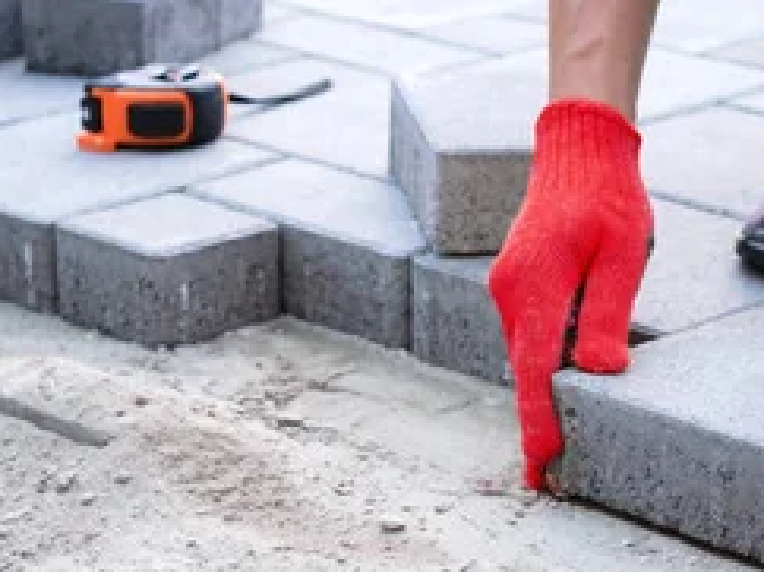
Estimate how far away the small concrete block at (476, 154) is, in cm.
293.6
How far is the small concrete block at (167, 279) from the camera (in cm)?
303.3
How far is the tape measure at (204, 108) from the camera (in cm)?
338.3
